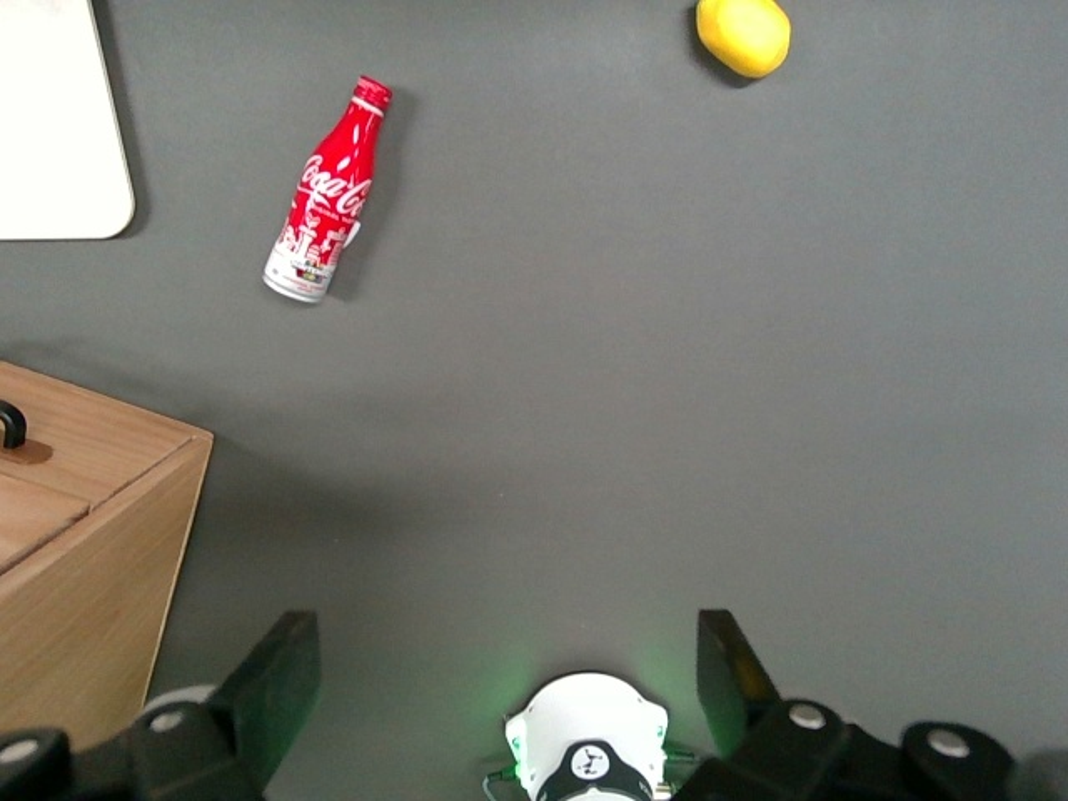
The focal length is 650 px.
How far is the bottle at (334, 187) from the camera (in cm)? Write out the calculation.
Real span ≈ 18.8 cm
Edges: (292, 298), (376, 80)
Apparent span = √((376 - 292)² + (298 - 80)²) = 234 px
Depth = focal length · real span / apparent span = 650 · 18.8 / 234 = 52.2 cm
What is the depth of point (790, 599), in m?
0.70
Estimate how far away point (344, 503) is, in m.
0.65
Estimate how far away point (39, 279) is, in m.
0.57
